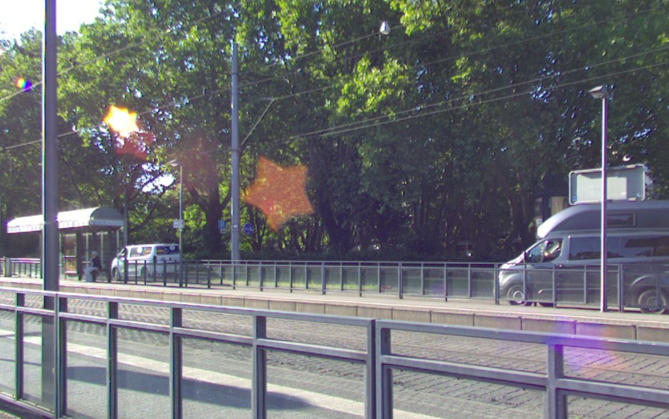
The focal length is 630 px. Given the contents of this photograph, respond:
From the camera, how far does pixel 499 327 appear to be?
11598 mm

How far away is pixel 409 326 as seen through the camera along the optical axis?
12.9 meters

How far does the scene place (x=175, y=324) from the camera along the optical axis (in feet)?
45.0

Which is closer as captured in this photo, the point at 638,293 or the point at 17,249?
the point at 638,293

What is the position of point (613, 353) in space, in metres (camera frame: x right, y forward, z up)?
(4.17, 9.24, -2.09)

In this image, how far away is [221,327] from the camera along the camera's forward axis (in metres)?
13.0

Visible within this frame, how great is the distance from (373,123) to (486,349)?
734 inches

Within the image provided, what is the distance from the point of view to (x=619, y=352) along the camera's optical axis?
30.8ft

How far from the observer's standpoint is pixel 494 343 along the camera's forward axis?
34.4 ft

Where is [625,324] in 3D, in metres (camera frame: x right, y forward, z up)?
(4.77, 10.17, -1.83)

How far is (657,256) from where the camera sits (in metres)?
14.2

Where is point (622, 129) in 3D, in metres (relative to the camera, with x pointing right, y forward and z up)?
(10.64, 23.24, 2.86)

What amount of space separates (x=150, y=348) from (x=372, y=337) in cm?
381

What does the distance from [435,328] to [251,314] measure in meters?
5.34

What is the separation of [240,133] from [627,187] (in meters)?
25.9

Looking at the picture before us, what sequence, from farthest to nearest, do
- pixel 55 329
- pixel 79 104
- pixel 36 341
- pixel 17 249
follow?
pixel 17 249, pixel 79 104, pixel 55 329, pixel 36 341

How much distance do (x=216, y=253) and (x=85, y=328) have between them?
34032 millimetres

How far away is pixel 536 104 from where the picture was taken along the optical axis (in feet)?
89.2

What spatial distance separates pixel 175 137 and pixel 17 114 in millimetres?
18029

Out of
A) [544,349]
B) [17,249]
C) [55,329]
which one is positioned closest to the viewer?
[544,349]

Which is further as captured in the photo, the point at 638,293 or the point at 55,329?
the point at 638,293

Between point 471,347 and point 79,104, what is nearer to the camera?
point 471,347

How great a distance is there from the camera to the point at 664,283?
39.9 feet
